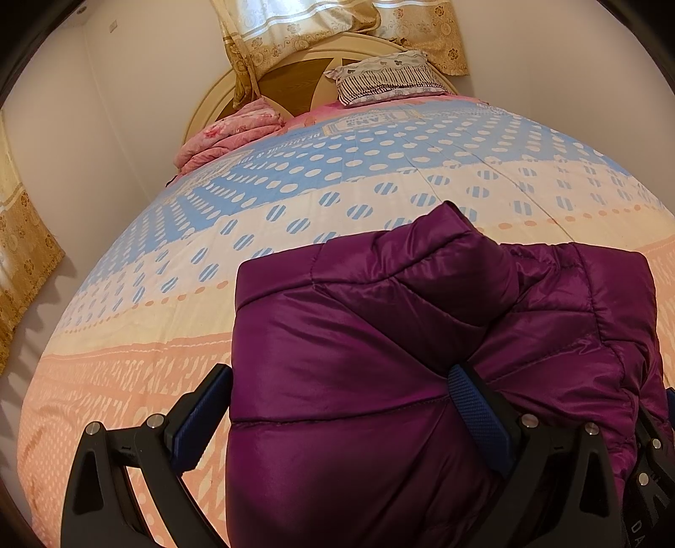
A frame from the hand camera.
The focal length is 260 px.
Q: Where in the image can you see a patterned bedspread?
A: (295, 202)
